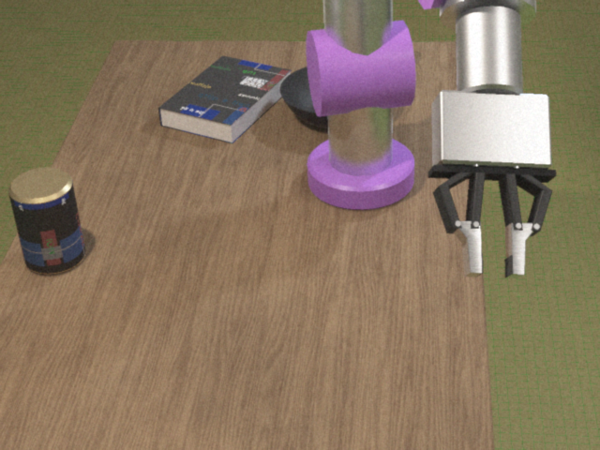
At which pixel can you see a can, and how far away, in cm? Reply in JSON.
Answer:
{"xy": [47, 220], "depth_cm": 128.0}

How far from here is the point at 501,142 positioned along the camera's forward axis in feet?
2.99

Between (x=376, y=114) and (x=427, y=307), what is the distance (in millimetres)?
260

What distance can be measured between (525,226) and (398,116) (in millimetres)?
714

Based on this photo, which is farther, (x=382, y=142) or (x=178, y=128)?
(x=178, y=128)

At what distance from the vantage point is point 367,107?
1355mm

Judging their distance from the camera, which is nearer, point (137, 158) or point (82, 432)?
point (82, 432)

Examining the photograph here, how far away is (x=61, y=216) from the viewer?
1287 millimetres

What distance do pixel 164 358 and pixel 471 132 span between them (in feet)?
1.52

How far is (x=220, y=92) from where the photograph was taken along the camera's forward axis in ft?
5.31

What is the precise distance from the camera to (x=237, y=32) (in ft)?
11.30

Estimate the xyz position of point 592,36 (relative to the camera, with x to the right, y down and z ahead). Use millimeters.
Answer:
(873, -565, 3322)

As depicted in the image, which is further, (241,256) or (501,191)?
(241,256)

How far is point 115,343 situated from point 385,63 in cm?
45.4

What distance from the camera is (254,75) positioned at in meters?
1.66

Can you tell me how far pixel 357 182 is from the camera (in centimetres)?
140.1

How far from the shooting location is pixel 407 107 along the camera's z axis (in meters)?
1.62

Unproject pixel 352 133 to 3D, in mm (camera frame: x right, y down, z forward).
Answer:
(65, -113, 1378)
